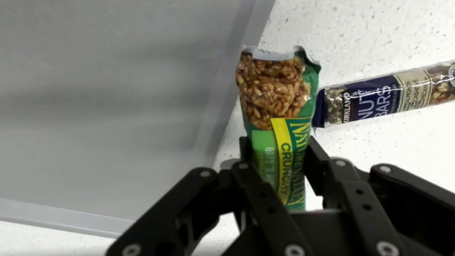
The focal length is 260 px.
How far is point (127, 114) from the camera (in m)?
0.23
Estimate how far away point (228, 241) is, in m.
0.35
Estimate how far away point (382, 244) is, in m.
0.07
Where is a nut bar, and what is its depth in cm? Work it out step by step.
Location: (414, 89)
Edges: (380, 77), (388, 114)
Span in the image = sqrt((388 - 380)^2 + (114 - 77)^2) = 38 px
Actual span ≈ 3.2 cm
Depth = focal length * actual span / span in the image = 260 * 3.2 / 38 = 21.9 cm
